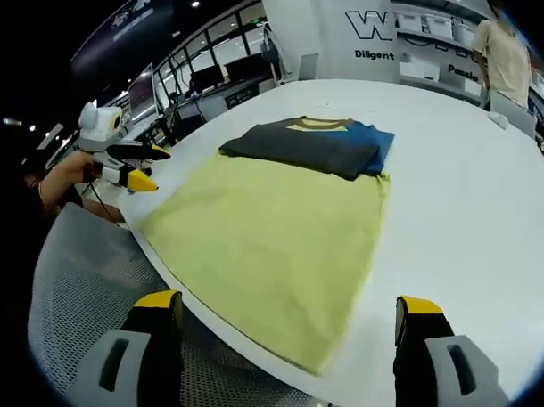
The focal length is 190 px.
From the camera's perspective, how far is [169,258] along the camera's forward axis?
22.1 centimetres

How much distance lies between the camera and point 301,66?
1.90 metres

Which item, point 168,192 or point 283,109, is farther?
point 283,109

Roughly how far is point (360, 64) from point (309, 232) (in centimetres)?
272.8

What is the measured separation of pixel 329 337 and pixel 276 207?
16.1 centimetres

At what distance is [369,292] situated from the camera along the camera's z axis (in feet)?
0.43

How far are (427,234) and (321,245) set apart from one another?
12.0cm

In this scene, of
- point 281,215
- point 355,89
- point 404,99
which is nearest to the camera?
point 281,215

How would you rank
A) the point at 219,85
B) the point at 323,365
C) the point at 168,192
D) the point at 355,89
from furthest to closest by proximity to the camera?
the point at 219,85, the point at 355,89, the point at 168,192, the point at 323,365

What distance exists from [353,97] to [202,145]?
20.56 inches

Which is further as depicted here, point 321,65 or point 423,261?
point 321,65

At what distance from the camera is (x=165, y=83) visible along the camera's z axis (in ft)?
14.53

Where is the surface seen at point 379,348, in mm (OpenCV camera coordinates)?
(80, 111, 94)

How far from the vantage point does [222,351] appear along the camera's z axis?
125 mm

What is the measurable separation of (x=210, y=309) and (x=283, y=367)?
0.09 meters

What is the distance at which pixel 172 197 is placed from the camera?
1.104ft

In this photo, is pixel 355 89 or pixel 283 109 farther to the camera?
pixel 355 89

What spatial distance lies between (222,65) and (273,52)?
2084 mm

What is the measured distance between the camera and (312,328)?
0.12 m

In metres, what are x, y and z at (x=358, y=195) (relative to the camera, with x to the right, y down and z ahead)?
(0.106, -0.011, 0.213)

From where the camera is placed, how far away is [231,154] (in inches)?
15.19

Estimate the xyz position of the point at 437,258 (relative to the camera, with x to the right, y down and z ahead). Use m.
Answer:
(0.162, 0.053, 0.126)

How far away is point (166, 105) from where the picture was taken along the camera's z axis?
5.08m
